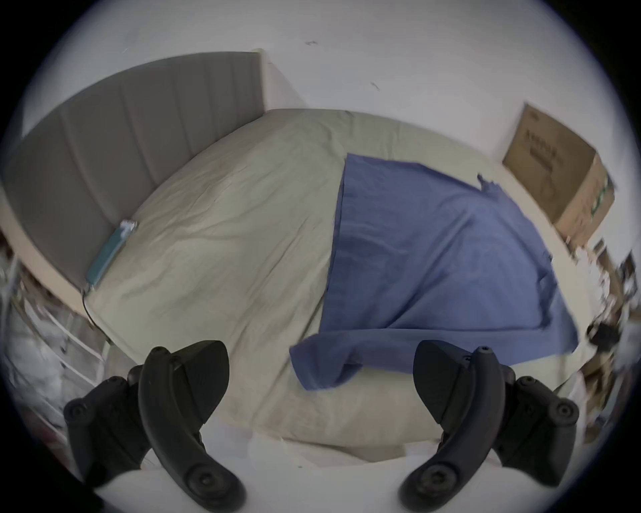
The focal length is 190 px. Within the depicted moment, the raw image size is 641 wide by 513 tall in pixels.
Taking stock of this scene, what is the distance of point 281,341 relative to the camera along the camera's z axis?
0.572 ft

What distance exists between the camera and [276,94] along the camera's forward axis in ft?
2.54

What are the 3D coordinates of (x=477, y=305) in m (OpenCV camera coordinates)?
(0.226, 0.070, 0.208)

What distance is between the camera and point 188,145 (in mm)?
415

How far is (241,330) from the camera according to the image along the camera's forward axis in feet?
0.58

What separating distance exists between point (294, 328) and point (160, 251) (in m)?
0.25

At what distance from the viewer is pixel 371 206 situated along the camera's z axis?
0.31 m

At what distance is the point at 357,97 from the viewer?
74.6 centimetres

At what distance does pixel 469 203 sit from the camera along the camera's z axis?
13.88 inches

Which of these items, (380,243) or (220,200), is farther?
(220,200)

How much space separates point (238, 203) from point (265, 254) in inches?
5.16

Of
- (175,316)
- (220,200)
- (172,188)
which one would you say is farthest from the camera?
(172,188)

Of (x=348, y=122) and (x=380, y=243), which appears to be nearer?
(x=380, y=243)

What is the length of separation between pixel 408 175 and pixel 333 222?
0.849ft

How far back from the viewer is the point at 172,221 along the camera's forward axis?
271 mm

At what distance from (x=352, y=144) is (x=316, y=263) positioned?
0.42 metres

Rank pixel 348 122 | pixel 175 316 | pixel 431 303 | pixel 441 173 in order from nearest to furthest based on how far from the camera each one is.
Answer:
pixel 175 316 → pixel 431 303 → pixel 441 173 → pixel 348 122

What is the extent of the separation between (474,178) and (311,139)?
54.2 cm

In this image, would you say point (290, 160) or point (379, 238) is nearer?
point (379, 238)

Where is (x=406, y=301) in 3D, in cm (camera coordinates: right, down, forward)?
(10.2, 5.3, 20.9)

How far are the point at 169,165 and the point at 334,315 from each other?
1.832ft

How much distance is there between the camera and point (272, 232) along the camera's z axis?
26.2 cm

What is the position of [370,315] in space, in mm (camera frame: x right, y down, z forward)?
(54, 63, 197)
